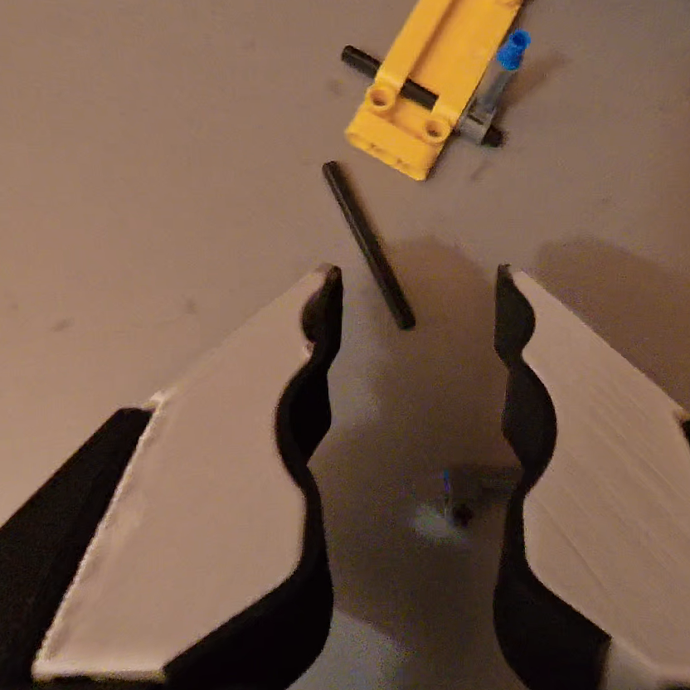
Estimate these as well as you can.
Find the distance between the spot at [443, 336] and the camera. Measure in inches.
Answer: Somewhere near 6.8 inches.
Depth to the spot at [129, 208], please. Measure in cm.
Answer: Estimated at 17.2 centimeters.
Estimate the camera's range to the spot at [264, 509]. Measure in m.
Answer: Looks like 0.081 meters.
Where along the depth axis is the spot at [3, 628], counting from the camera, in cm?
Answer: 7.1 centimeters from the camera.
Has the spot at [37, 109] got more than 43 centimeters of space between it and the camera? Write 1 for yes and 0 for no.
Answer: 0
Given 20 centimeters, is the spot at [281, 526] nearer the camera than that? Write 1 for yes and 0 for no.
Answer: 1
